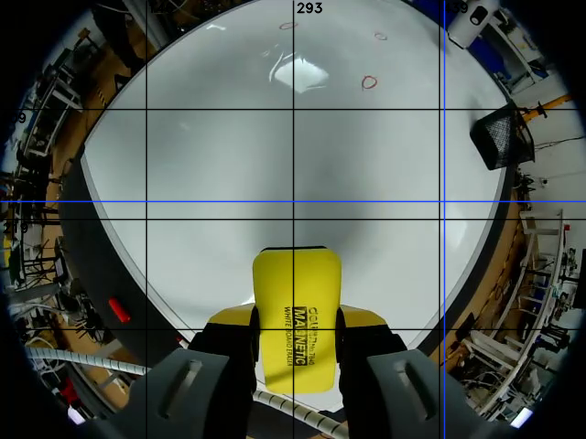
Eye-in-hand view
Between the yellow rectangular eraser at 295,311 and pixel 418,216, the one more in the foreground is the yellow rectangular eraser at 295,311.
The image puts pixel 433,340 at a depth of 181 millimetres.
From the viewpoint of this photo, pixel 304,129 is 170 millimetres away.
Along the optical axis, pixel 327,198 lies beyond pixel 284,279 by 77 millimetres.
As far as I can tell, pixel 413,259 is 174 millimetres from the camera.
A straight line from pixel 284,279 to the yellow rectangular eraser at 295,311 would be 18 millimetres long.
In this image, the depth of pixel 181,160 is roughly 165 millimetres.
